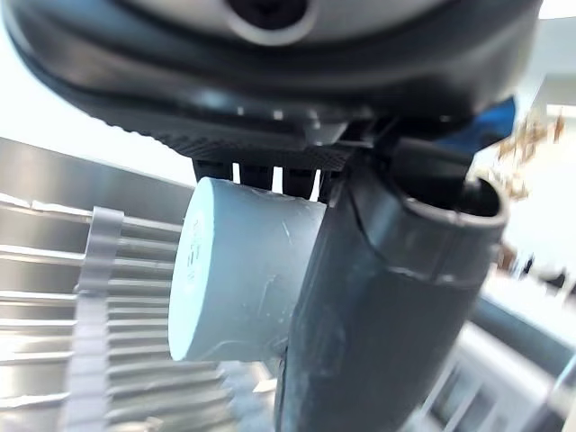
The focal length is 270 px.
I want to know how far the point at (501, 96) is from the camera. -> 5.4 centimeters
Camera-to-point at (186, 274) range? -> 10.9 centimeters
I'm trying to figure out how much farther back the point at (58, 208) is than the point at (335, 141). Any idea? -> 18.8 centimeters
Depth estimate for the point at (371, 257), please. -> 6.0 centimeters
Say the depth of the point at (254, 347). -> 9.7 centimeters
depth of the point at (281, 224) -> 10.0 centimeters
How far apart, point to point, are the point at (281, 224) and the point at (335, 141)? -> 4.3 centimeters
